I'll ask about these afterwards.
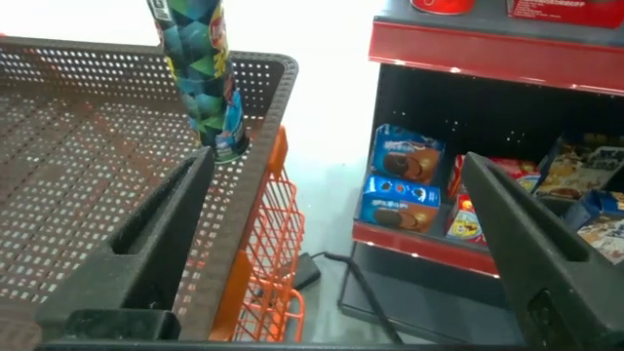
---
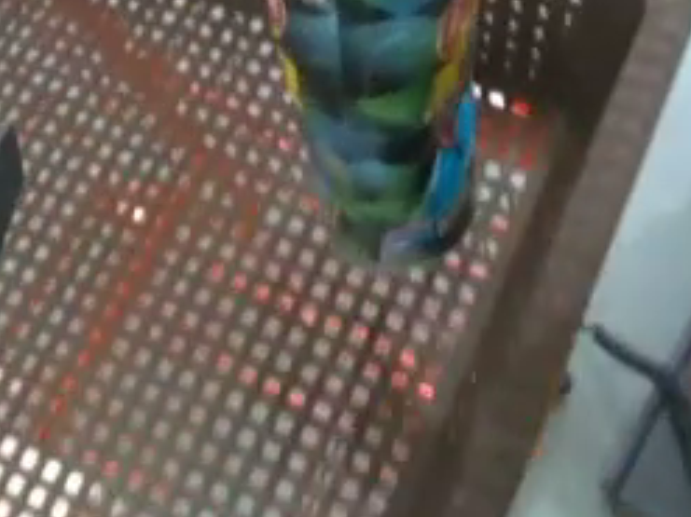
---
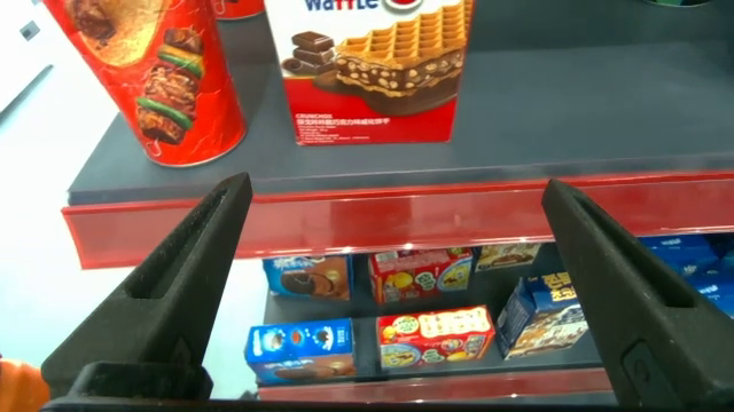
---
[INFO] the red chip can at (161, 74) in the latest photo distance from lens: 17.5 centimetres
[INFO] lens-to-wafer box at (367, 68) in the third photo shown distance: 18.2 centimetres
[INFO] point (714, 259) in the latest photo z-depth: 46.6 centimetres
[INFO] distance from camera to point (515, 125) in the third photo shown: 22.7 centimetres
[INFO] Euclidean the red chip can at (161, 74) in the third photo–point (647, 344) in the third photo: 20.5 centimetres
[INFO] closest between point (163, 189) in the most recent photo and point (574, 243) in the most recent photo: point (574, 243) in the most recent photo
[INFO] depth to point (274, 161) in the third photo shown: 21.0 centimetres
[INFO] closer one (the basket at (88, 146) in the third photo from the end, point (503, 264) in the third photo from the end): point (503, 264) in the third photo from the end
